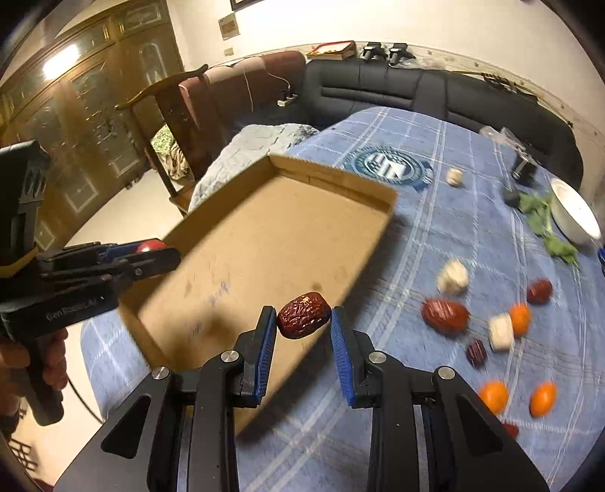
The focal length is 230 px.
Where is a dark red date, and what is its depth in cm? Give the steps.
Location: (303, 315)
Opposite edges: (293, 299), (312, 332)
Apparent size = sqrt((312 - 293)**2 + (332 - 299)**2) = 38 px
True size ~ 2.0 cm
Depth = focal length * true size / apparent size = 230 * 2.0 / 38 = 12.1 cm
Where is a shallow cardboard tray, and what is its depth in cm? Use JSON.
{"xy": [290, 228], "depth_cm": 27.2}
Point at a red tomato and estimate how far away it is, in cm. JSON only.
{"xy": [150, 245], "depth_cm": 14.4}
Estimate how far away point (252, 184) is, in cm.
32.1
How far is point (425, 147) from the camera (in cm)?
38.1
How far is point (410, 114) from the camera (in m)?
0.48
